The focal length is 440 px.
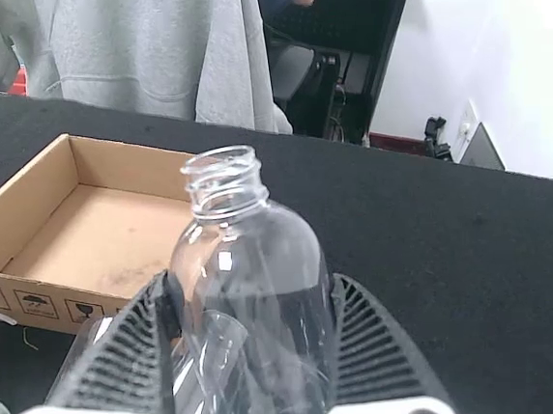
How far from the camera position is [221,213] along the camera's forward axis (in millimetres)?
111

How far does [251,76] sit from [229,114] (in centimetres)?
6.4

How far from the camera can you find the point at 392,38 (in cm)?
175.8

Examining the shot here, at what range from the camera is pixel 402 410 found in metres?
0.077

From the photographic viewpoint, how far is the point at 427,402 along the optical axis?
3.13 inches

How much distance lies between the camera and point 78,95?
69.7 cm

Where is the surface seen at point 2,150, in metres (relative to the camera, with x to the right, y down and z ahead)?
(-0.279, -0.058, 0.445)

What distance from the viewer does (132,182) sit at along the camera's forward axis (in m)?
0.401

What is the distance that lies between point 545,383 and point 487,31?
1470 mm

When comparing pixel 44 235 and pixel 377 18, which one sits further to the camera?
pixel 377 18

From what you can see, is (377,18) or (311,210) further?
(377,18)

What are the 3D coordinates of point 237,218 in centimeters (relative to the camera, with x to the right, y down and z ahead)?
(-1.0, 0.3, 11.2)

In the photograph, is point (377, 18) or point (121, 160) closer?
point (121, 160)

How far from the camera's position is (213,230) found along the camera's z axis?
11.2 cm

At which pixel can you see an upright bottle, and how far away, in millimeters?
(250, 262), 111 millimeters

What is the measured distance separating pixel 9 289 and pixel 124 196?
0.147 m

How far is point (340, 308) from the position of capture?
0.110 metres

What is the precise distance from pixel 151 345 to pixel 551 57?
122.2 cm
